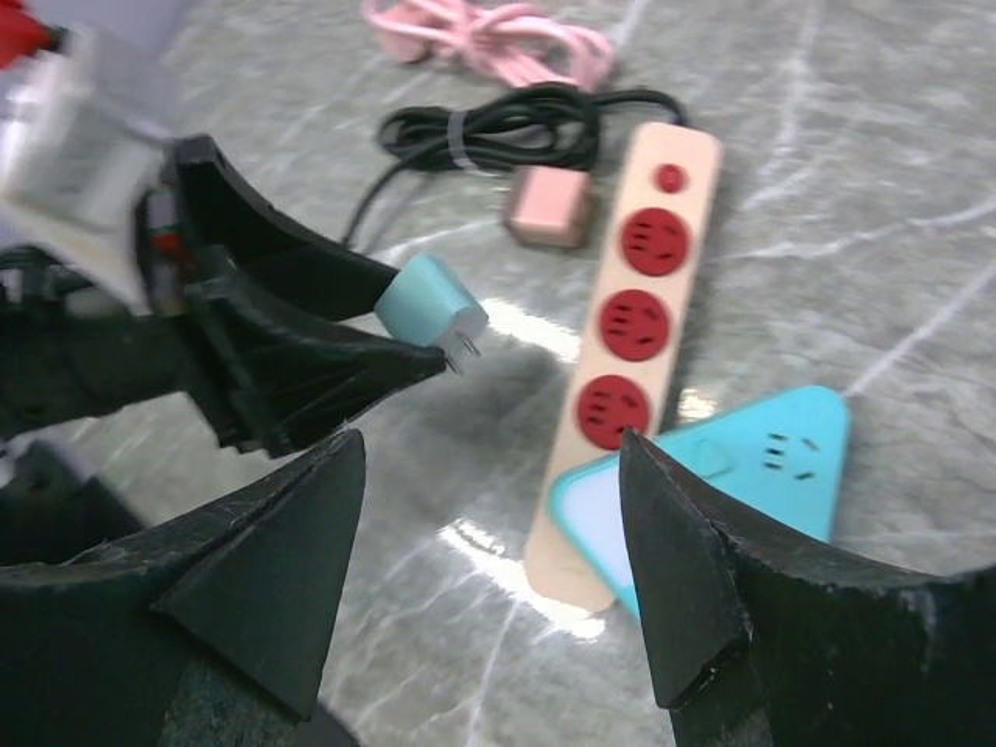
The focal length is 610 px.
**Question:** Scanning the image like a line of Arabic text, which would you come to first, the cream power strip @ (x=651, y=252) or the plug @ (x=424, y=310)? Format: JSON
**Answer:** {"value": "the cream power strip"}

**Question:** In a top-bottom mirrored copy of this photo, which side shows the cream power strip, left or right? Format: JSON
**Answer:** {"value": "right"}

